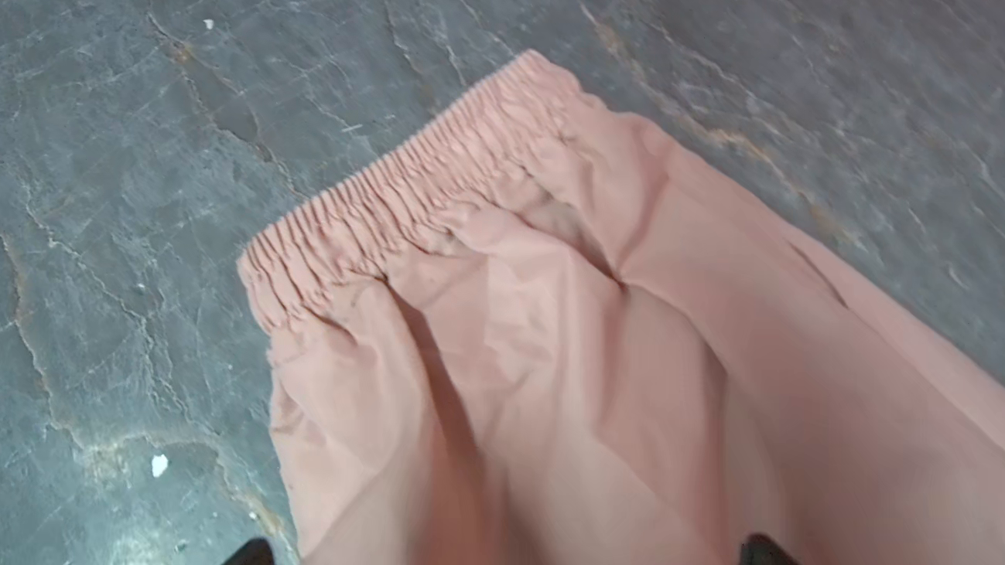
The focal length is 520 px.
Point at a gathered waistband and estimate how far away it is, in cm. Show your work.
Location: (333, 242)
Edge pixels: (250, 302), (575, 79)
Apparent size = sqrt((575 - 250)**2 + (302 - 79)**2) = 394 px
Actual size ~ 14.3 cm
Depth = focal length * actual size / apparent size = 520 * 14.3 / 394 = 18.9 cm
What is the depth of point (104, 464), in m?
0.19
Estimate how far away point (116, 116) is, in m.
0.23
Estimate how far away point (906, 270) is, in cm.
25.2
